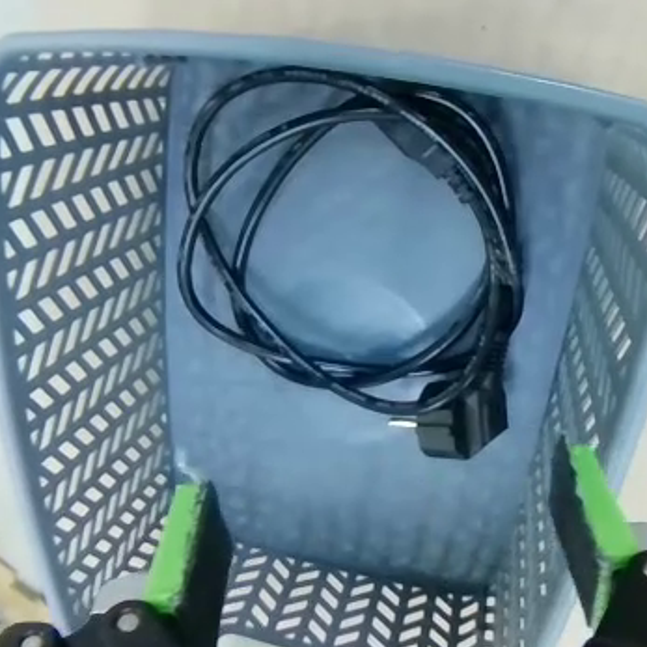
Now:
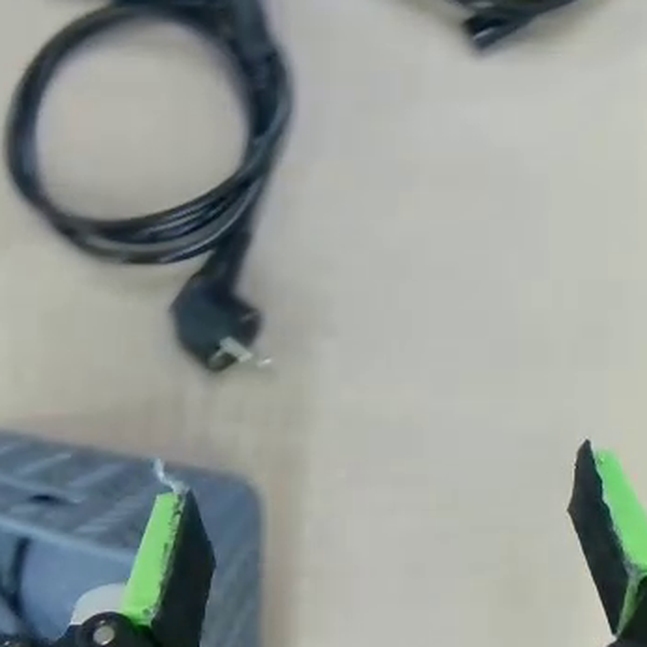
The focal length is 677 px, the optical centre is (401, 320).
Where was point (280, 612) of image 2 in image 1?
hidden
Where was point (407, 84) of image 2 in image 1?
out of view
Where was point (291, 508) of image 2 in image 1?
out of view
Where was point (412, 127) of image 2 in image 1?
out of view
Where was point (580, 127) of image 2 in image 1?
out of view
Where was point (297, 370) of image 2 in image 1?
out of view
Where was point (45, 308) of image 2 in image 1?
out of view
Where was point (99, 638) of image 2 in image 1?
on the gripper
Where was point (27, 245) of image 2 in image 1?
out of view
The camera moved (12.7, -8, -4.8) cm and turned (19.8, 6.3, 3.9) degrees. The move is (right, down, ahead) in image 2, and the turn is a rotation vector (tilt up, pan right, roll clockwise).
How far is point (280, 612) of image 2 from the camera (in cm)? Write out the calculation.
Same point in image 1: hidden, so can't triangulate
Depth by eye ~ 34.1 cm
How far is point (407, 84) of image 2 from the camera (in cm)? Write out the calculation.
Same point in image 1: out of view, so can't triangulate
Depth by eye ~ 31.6 cm
